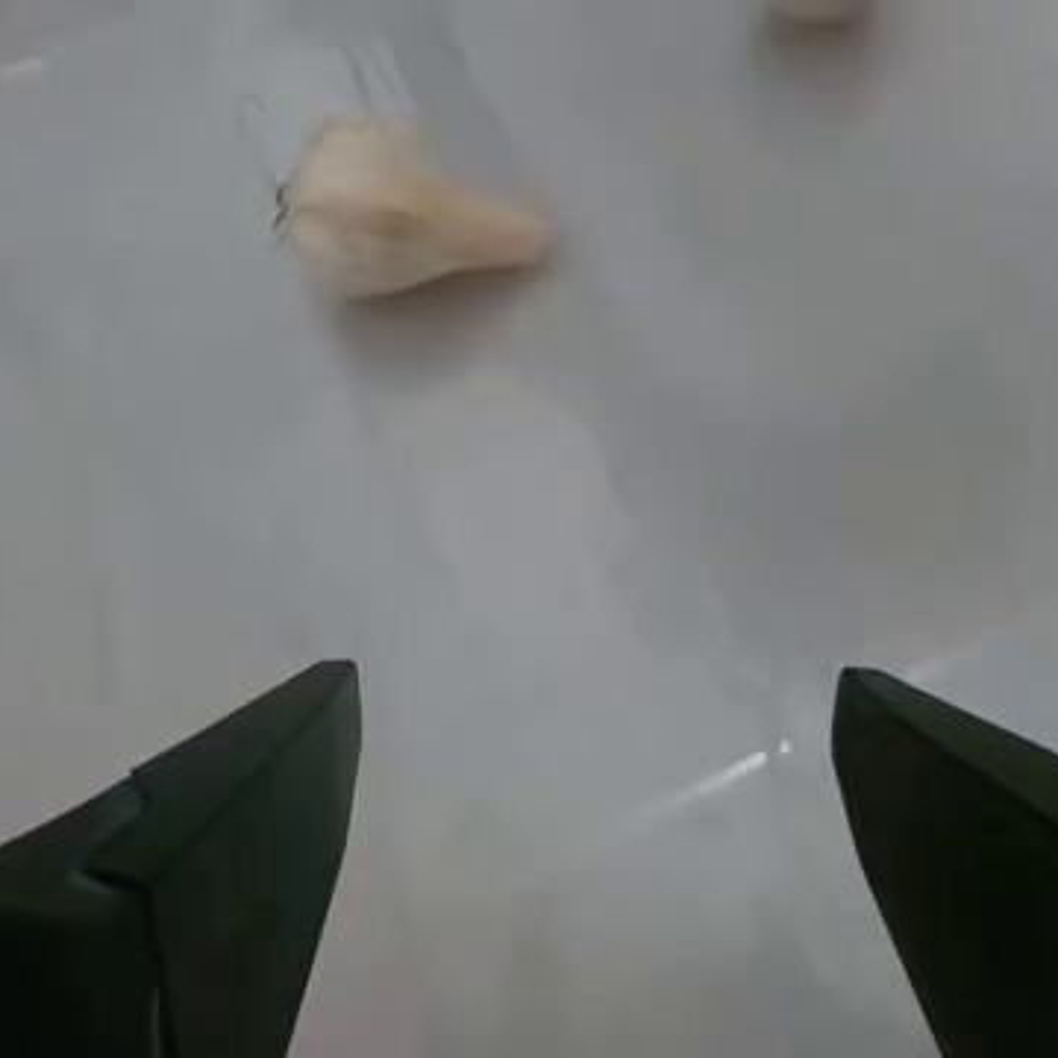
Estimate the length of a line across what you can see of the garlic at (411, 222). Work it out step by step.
Real size ≈ 3.5 cm
Edge pixels: (363, 295), (442, 175)
Apparent size = √((442 - 363)² + (295 - 175)²) = 144 px
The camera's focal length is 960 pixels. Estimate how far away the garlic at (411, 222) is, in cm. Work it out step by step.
Depth = focal length · real size / apparent size = 960 · 3.5 / 144 = 23.3 cm
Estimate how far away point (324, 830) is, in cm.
9.1
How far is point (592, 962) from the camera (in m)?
0.170
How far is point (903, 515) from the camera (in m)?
0.200
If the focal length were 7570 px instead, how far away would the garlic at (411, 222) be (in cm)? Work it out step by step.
Depth = focal length · real size / apparent size = 7570 · 3.5 / 144 = 184.0 cm
